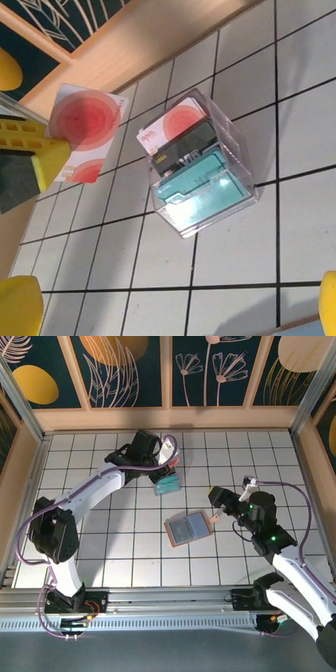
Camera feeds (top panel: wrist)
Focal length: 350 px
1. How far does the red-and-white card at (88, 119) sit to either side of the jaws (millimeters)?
Left: 64 millimeters
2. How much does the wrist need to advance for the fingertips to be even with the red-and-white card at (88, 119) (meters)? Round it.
0.18 meters
